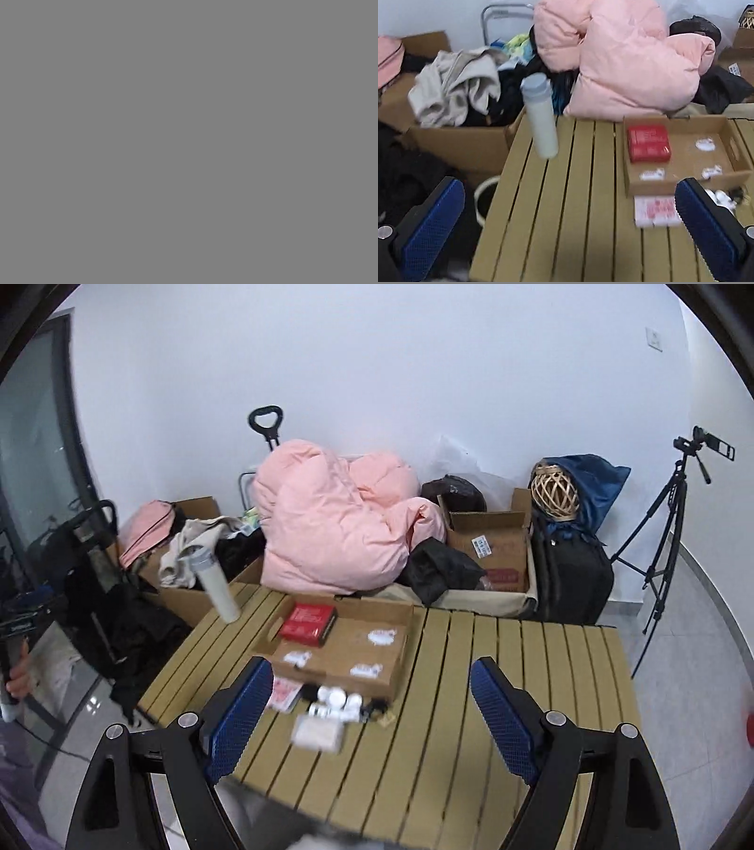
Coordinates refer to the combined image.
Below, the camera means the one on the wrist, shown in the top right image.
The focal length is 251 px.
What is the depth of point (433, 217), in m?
0.080
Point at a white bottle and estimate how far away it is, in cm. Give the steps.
Pixel: (541, 121)
Endpoints: (528, 118), (554, 113)
Size in pixels = sqrt((554 - 528)^2 + (118 - 113)^2) = 26 px
Actual size ≈ 6.2 cm
Depth = focal length * actual size / size in pixels = 251 * 6.2 / 26 = 59.9 cm
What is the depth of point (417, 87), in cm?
83.5
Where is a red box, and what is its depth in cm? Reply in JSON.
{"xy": [648, 143], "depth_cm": 61.5}
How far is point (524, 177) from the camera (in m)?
0.610
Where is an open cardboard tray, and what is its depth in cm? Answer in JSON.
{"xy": [734, 148], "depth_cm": 56.3}
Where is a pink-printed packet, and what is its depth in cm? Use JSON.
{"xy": [655, 212], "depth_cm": 48.5}
